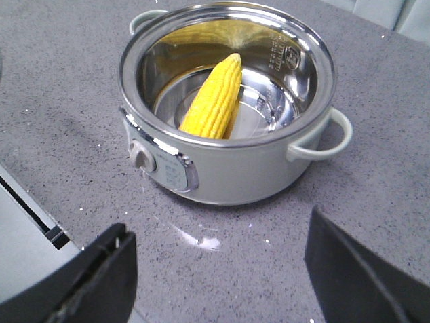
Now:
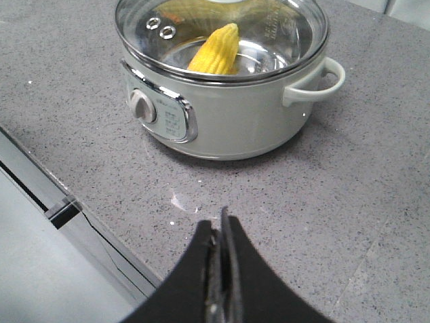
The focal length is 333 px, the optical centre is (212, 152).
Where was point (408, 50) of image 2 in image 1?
[417, 74]
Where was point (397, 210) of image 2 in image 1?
[399, 260]
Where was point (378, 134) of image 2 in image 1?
[383, 172]
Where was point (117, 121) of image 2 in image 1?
[117, 156]
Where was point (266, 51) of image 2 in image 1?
[270, 83]
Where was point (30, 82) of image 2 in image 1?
[27, 110]
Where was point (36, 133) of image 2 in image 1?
[34, 169]
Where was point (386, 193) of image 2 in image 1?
[390, 240]
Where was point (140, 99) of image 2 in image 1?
[140, 152]
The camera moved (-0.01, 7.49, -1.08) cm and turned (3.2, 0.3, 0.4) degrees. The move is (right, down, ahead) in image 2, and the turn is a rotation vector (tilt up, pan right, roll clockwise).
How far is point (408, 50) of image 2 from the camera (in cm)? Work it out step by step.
In image 1: (417, 74)
Lens distortion: small
With the camera's turn undone = (417, 74) rotated by (-3.2, -0.3, -0.4) degrees = (412, 92)
Parallax in y = 92 - 50 = 42 px
Pixels from centre = 92 - 152 = -60 px
Depth = (focal length * move down - pixels from centre * move ahead) / parallax = (333 * 7.49 - (-60) * (-1.08)) / 42 = (2494.17 - 64.8) / 42 = 2429.37 / 42 = 57.8 cm
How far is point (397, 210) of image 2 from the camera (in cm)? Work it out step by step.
In image 1: (399, 260)
Lens distortion: small
With the camera's turn undone = (399, 260) rotated by (-3.2, -0.3, -0.4) degrees = (401, 279)
Parallax in y = 279 - 210 = 69 px
Pixels from centre = 279 - 152 = 127 px
Depth = (focal length * move down - pixels from centre * move ahead) / parallax = (333 * 7.49 - 127 * (-1.08)) / 69 = (2494.17 - (-137.16)) / 69 = 2631.33 / 69 = 38.1 cm
